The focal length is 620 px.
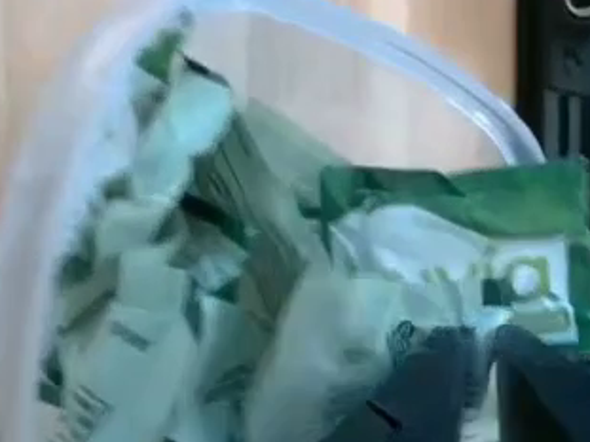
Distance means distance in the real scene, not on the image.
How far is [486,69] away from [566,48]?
0.029 metres

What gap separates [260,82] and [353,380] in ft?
0.262

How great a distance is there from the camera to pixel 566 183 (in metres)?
0.105

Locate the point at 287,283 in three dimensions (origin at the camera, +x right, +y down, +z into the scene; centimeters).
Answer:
(-0.1, 1.0, 9.9)

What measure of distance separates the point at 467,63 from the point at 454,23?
0.012m

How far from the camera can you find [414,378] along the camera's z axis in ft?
0.259

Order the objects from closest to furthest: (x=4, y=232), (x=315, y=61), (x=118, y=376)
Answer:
(x=118, y=376) → (x=4, y=232) → (x=315, y=61)

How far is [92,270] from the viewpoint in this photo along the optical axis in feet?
0.308

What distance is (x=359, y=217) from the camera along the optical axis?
104mm

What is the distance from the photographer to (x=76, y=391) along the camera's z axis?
0.298ft

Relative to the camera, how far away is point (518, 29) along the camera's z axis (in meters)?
0.195

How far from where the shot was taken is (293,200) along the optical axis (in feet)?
0.342

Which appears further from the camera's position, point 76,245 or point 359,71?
point 359,71

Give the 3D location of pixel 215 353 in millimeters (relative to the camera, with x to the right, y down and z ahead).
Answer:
(-12, 21, 97)

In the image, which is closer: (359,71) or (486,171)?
(486,171)

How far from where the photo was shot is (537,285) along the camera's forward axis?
102 millimetres

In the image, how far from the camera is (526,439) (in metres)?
0.075

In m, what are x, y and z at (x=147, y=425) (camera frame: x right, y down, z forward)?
(-0.021, 0.029, 0.091)

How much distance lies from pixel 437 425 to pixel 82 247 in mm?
57

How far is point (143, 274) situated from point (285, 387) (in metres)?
0.027

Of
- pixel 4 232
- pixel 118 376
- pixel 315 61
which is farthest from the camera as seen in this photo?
pixel 315 61

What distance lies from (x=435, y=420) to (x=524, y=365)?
2.2cm

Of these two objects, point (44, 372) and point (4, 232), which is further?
point (4, 232)
